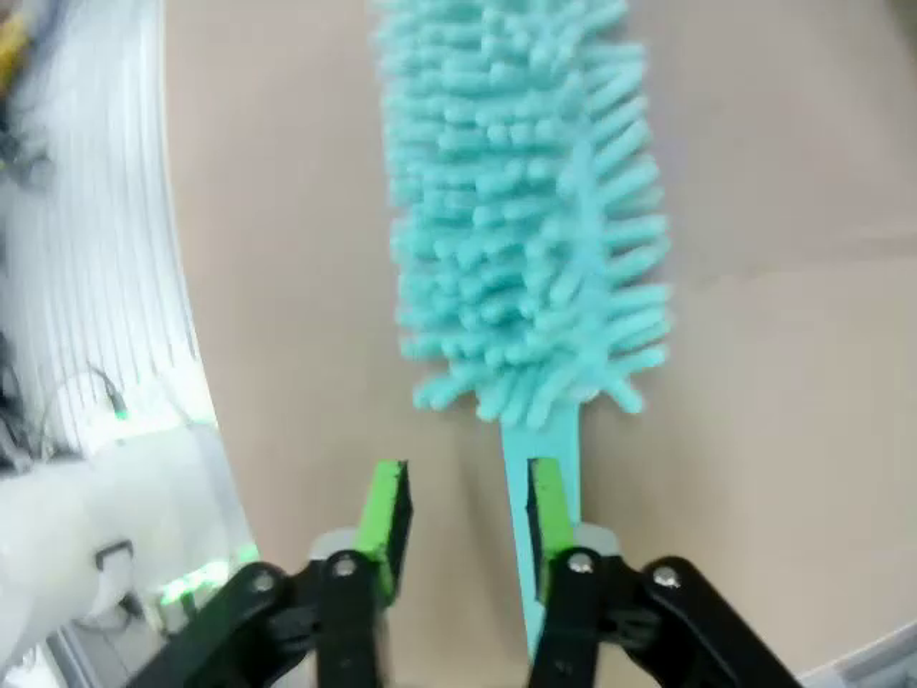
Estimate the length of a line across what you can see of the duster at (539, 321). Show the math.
Real size ≈ 12.6 cm
Opposite edges: (398, 333), (669, 311)
Apparent size = √((669 − 398)² + (333 − 311)²) = 272 px
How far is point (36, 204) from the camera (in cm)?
51.8
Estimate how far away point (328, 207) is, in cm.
25.6
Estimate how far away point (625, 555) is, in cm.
22.4
